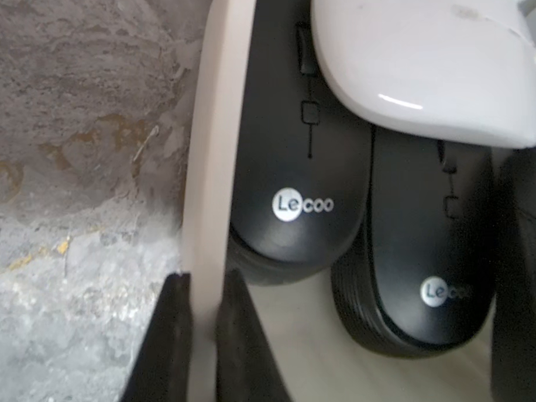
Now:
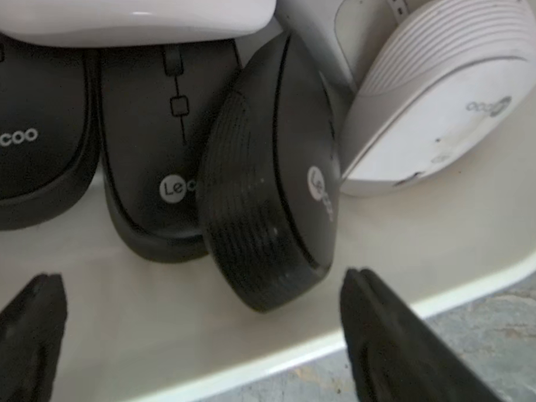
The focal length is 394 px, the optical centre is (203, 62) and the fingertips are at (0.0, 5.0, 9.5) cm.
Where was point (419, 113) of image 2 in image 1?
out of view
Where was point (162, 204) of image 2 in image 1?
[417, 303]
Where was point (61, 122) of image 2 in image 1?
[354, 198]
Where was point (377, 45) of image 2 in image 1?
out of view
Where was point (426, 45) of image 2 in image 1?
out of view
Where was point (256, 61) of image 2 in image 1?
[519, 175]
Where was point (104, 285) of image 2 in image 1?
[316, 359]
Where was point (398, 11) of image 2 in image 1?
out of view
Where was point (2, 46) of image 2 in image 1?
[319, 107]
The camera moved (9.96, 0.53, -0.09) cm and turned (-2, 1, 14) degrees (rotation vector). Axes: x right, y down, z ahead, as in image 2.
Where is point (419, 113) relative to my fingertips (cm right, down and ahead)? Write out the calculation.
Same point in image 1: out of view, so can't triangulate
Depth ≈ 13.5 cm
Right of the camera = (x - centre x) × depth / focal length = (419 - 203) × 13.5 / 394 = 7.4 cm
Down from the camera = (y - centre y) × depth / focal length = (113 - 62) × 13.5 / 394 = 1.7 cm
Offset = (right, down, depth) - fingertips = (7.4, 1.7, 13.5) - (0.0, 5.0, 9.5) = (7.4, -3.3, 4.0) cm
Between the fingers? no
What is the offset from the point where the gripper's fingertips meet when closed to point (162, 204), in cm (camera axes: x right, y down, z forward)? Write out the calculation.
Same point in image 1: (417, 303)
Lens distortion: small
Corrected for the turn = (417, 303) rotated by (2, -1, -14) degrees = (453, 226)
Disparity in x = 453 - 162 = 291 px
Pixels from centre = 453 - 203 = 250 px
Depth = (focal length × move right - pixels from centre × move ahead) / disparity = (394 × 9.96 - 250 × (-0.09)) / 291 = (3924.24 - (-22.5)) / 291 = 3946.74 / 291 = 13.6 cm
Right of the camera ≈ -1.4 cm
Down from the camera ≈ 4.5 cm
Offset = (right, down, depth) - fingertips = (-1.4, 4.5, 13.6) - (0.0, 5.0, 9.5) = (-1.4, -0.5, 4.1) cm
Between the fingers? no
